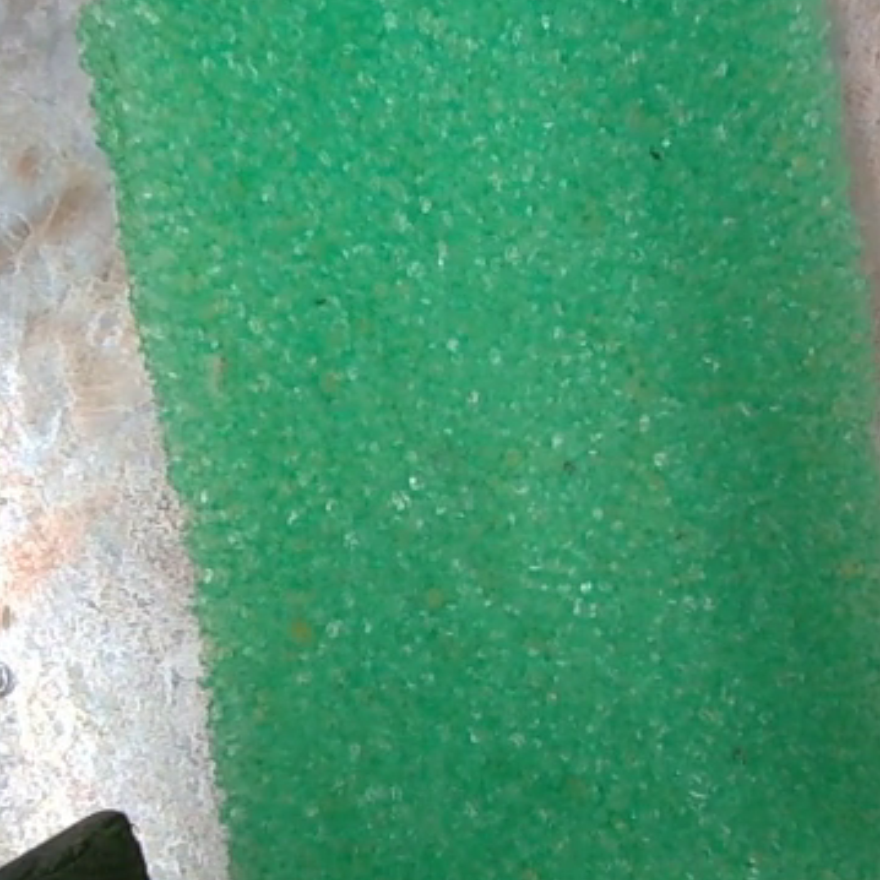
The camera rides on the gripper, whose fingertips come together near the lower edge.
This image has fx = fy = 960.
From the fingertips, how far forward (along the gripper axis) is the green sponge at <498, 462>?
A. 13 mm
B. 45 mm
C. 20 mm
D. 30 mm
B
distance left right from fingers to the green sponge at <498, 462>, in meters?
left 0.010 m
